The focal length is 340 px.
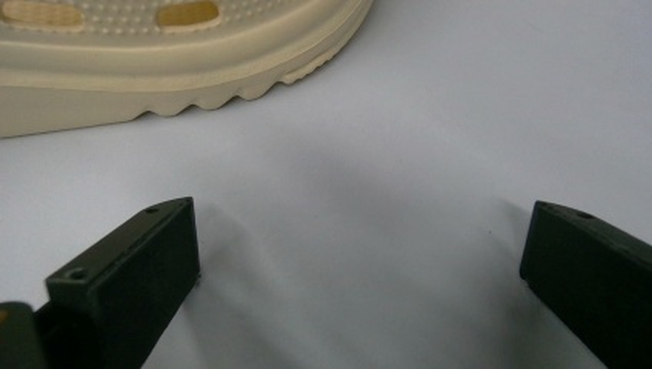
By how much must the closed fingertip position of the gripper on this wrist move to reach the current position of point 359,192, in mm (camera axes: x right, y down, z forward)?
(2, -4, -1)

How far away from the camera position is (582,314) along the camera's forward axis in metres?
0.068

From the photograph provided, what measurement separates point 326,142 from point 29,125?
0.335 ft

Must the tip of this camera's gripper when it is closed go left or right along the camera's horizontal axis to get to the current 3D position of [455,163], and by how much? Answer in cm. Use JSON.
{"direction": "right", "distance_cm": 3.6}

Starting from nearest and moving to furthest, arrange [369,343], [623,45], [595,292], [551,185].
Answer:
[595,292]
[369,343]
[551,185]
[623,45]

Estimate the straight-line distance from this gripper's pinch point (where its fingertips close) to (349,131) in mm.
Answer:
27

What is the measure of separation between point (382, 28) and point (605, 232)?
4.52 inches

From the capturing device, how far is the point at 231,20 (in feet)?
0.343

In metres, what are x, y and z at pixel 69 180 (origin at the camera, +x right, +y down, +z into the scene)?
(-0.087, -0.001, 0.113)

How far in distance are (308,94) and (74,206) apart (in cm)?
8.9

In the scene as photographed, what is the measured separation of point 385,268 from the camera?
100 millimetres

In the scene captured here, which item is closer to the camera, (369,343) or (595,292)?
(595,292)

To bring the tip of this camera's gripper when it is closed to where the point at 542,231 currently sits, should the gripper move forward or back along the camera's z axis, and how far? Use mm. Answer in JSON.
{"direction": "back", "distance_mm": 35}

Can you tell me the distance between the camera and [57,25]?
0.093m

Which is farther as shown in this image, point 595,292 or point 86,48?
point 86,48

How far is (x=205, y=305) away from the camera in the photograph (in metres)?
0.096

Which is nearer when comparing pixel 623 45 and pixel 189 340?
pixel 189 340

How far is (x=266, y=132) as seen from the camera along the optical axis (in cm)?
12.1

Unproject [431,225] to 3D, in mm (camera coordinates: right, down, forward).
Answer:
(34, 13, 106)

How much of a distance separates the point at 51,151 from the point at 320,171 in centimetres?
9.6

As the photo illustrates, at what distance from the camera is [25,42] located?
0.093 meters

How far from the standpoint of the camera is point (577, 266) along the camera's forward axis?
0.069 metres

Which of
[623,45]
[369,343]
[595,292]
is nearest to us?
[595,292]

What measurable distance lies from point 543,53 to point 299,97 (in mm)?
104

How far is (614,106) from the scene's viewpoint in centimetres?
12.6

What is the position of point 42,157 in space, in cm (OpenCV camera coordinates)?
(-10.0, -0.9, 11.7)

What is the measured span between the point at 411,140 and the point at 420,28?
0.192 feet
